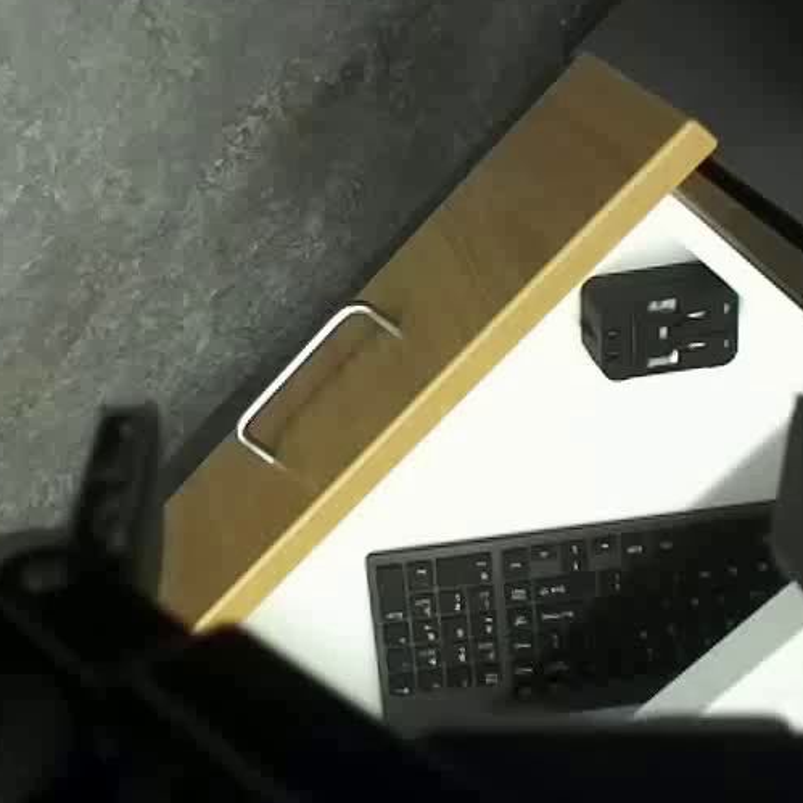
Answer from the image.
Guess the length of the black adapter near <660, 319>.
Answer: Looks like 8.8 cm.
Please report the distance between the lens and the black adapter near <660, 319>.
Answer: The depth is 65.2 cm.
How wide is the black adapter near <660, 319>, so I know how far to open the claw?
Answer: Close to 6.2 cm.
